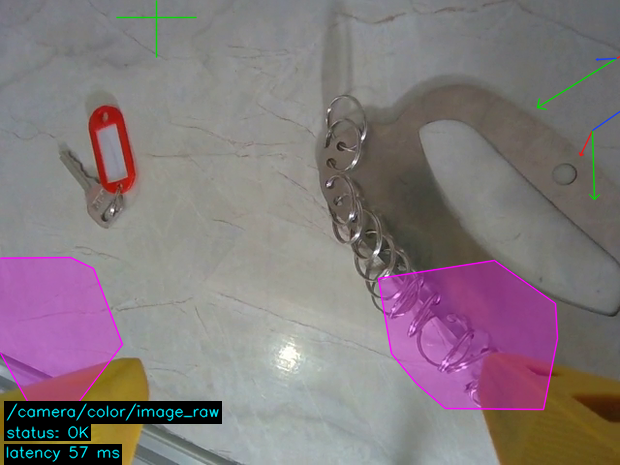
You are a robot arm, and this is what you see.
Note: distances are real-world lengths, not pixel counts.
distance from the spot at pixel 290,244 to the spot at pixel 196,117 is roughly 8 centimeters
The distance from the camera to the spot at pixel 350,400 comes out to 19 centimeters.
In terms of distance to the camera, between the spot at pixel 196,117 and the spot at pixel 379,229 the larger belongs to the spot at pixel 196,117.
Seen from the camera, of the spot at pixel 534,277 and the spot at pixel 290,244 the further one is the spot at pixel 290,244.
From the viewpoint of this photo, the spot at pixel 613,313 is 15 centimeters away.
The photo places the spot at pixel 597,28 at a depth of 14 centimeters.
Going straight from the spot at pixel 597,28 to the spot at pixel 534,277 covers 10 centimeters.
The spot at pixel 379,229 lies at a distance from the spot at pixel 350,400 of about 9 centimeters.
